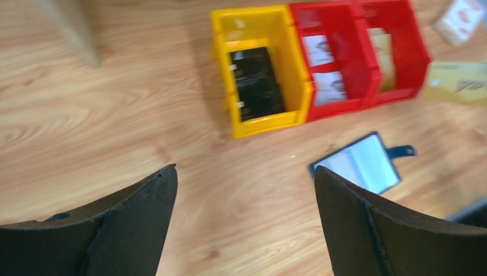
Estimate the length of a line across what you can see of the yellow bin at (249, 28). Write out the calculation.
Physical size: about 12.3 cm
Opposite edges: (222, 75), (302, 56)
Size in the image = sqrt((302 - 222)^2 + (75 - 56)^2) = 82 px
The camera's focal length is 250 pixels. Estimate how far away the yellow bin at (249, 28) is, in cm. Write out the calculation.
Depth = focal length * physical size / size in the image = 250 * 12.3 / 82 = 37.5 cm
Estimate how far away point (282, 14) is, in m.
0.374
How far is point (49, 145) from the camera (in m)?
0.343
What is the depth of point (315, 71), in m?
0.451
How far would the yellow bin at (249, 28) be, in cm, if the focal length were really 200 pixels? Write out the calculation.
Depth = focal length * physical size / size in the image = 200 * 12.3 / 82 = 30.0 cm
